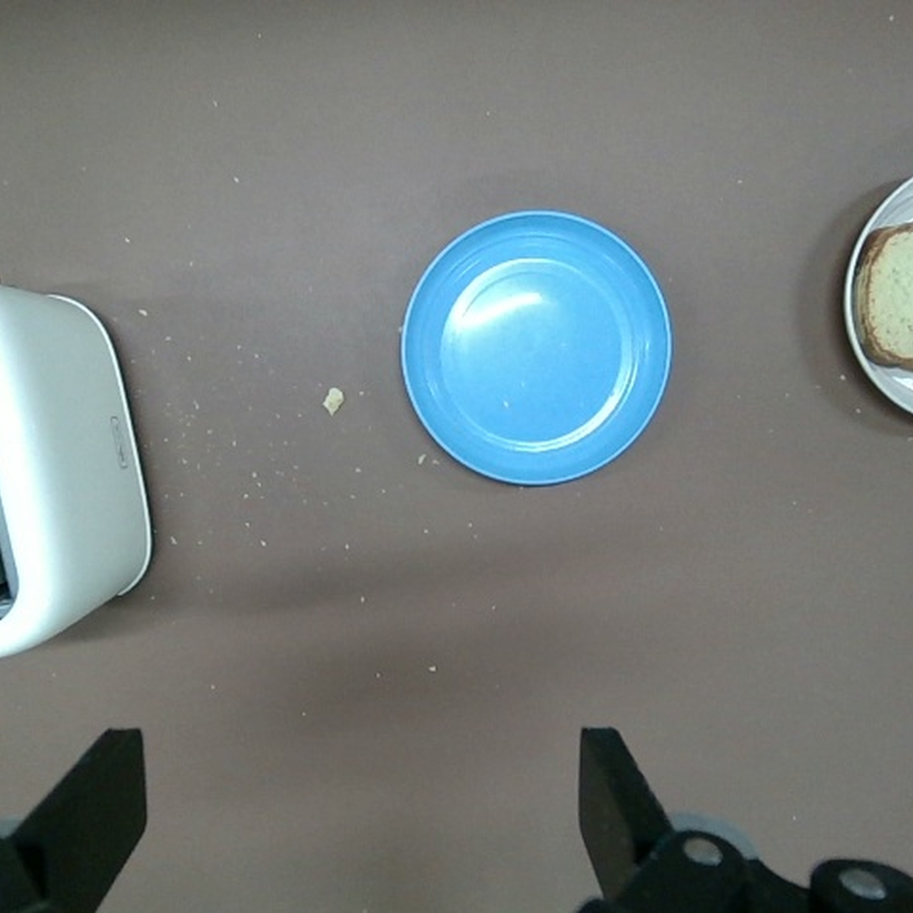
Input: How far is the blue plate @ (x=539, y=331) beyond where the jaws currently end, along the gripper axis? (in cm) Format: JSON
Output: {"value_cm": 40.2}
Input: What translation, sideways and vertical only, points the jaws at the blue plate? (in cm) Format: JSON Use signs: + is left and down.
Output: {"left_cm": -10.6, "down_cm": -12.7}
